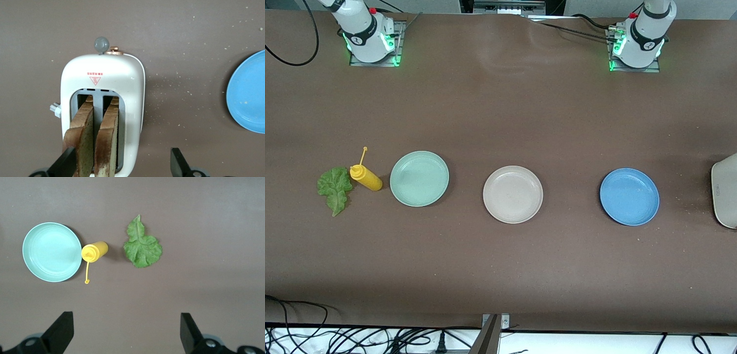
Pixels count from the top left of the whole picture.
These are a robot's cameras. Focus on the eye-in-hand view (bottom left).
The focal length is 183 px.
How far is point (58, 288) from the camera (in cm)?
63.9
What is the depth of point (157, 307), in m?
0.638
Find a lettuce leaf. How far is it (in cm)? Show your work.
Pixel: (142, 247)
Edge pixels: (127, 227), (152, 263)
Apparent span = √((152 − 127)² + (263 − 227)²) = 44 px
True span ≈ 14.5 cm
Depth = focal length × true span / apparent span = 183 × 14.5 / 44 = 60.3 cm
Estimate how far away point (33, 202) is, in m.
0.598
